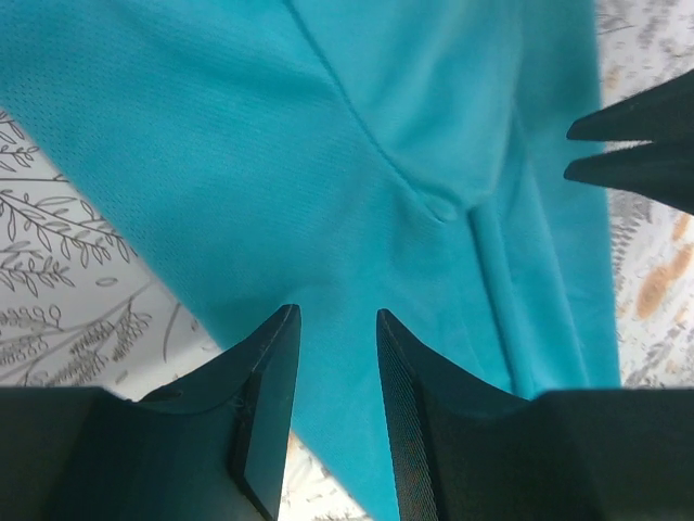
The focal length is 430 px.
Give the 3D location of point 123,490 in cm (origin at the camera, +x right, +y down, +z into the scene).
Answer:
(-2.1, 2.2, 4.1)

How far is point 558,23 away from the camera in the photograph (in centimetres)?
19.0

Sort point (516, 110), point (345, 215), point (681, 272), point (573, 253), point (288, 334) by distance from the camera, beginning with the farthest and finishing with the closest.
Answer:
point (681, 272) → point (573, 253) → point (516, 110) → point (345, 215) → point (288, 334)

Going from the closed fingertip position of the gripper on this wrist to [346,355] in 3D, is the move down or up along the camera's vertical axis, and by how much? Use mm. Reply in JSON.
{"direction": "down", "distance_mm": 23}

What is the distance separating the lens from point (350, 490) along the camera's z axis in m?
0.23

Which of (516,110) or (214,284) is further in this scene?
(516,110)

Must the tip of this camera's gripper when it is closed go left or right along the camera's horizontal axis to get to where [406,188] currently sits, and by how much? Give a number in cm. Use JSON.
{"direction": "right", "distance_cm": 2.8}

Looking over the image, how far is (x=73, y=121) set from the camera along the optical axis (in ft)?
0.38

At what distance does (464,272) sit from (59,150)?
17.4 centimetres

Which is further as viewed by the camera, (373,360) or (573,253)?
(573,253)

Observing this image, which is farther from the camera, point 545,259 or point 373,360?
point 545,259

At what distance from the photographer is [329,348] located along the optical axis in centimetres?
18.5

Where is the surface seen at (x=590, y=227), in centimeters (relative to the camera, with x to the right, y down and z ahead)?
(15.1, -2.2, 25.3)

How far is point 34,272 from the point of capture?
0.409 feet

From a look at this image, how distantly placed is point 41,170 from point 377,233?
11.6 centimetres

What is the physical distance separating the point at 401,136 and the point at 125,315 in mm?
116

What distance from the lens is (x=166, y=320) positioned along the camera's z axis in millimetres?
149

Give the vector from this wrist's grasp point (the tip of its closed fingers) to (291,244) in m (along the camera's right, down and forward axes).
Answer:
(-0.016, -0.025, 0.010)

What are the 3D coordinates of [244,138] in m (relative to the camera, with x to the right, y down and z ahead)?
(-0.031, -0.041, 0.138)

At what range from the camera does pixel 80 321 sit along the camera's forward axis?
13.6 centimetres

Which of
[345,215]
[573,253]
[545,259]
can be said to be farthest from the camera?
[573,253]

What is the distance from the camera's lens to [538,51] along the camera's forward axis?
0.19m

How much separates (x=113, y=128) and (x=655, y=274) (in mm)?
385

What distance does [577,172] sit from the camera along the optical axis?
0.17 meters

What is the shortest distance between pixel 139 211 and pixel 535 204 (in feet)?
0.60

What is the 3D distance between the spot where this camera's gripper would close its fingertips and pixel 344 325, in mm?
36

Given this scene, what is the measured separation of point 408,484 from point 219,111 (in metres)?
0.12
